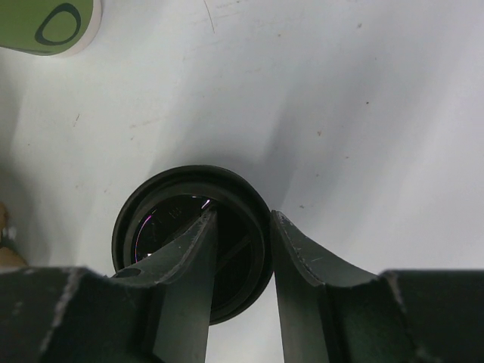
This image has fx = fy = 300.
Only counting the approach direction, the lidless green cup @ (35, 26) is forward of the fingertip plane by 6.8 cm.
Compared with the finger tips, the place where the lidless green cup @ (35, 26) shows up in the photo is higher.
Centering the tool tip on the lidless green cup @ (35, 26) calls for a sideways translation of 10.1 cm to the left.
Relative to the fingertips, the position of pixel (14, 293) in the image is lower.
